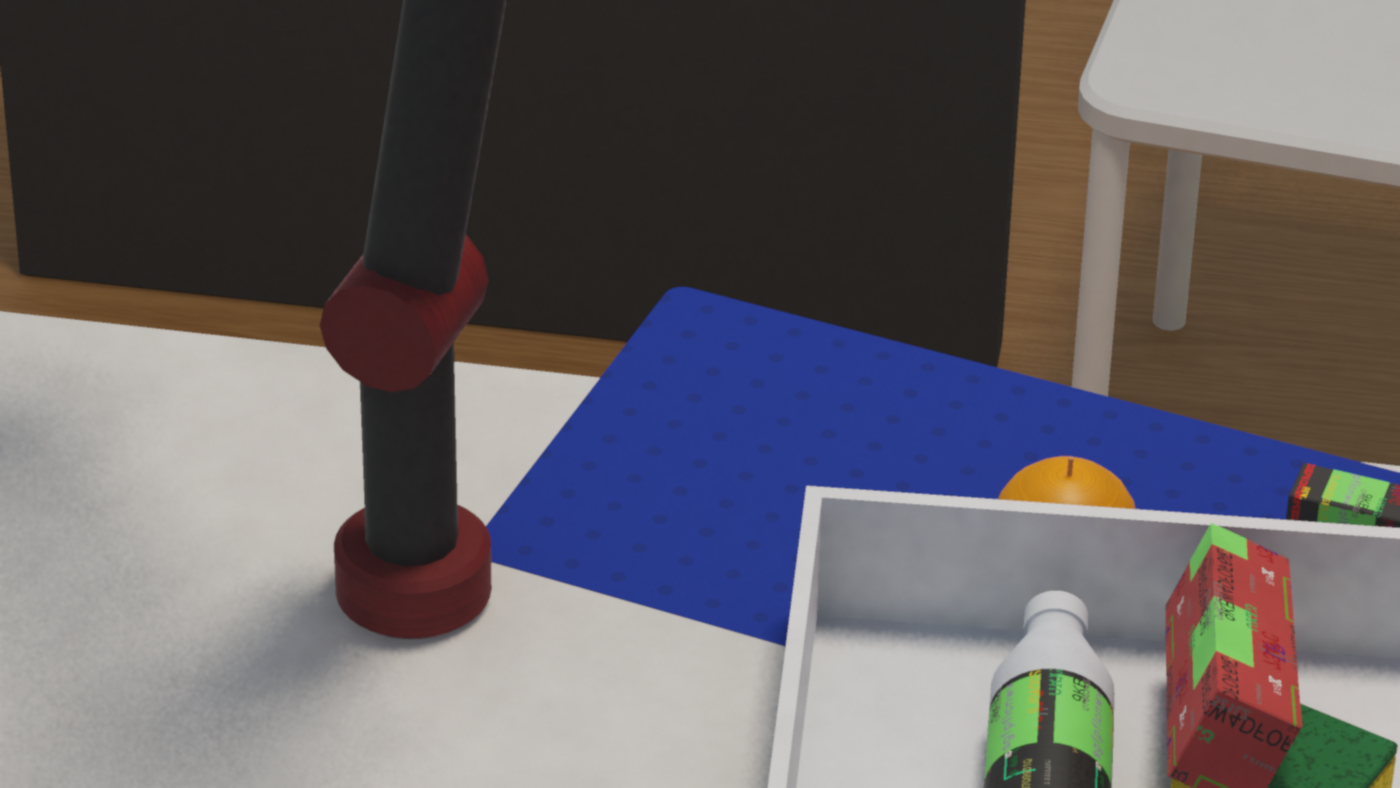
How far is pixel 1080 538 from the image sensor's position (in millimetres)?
2044

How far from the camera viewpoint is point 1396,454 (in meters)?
3.593

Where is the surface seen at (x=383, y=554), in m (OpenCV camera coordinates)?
(-0.150, 0.076, 2.064)

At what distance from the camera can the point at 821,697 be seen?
203.9 cm

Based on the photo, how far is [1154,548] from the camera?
2.044m

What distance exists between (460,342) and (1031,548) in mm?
1693

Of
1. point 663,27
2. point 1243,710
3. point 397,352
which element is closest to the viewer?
point 1243,710

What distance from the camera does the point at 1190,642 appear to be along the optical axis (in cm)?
194.5

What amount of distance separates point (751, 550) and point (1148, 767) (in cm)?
24.2

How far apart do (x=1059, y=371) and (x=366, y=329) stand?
1765 millimetres

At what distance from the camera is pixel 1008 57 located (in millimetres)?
3474

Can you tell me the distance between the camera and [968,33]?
3.467 m

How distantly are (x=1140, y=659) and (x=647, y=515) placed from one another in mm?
259

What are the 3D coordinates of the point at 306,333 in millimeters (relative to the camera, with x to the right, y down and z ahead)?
(-335, -52, 3708)

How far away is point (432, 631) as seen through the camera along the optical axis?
2.069 metres

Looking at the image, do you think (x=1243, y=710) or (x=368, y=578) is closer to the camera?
(x=1243, y=710)

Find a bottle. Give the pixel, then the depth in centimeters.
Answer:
[1051,704], 195.0 centimeters
